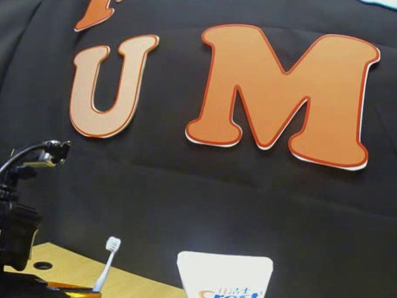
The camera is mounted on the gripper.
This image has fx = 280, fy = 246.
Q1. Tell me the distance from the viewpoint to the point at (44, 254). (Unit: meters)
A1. In camera coordinates, the point at (44, 254) has a depth of 0.69 m.

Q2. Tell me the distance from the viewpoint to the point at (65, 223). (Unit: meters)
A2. In camera coordinates, the point at (65, 223) has a depth of 0.77 m.

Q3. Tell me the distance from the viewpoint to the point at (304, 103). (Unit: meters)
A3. In camera coordinates, the point at (304, 103) has a depth of 0.50 m.

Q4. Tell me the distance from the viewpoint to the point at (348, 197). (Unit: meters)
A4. In camera coordinates, the point at (348, 197) has a depth of 0.45 m.

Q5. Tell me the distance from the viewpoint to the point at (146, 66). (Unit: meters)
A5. In camera coordinates, the point at (146, 66) has a depth of 0.68 m.

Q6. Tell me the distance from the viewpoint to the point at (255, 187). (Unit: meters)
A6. In camera coordinates, the point at (255, 187) has a depth of 0.54 m.

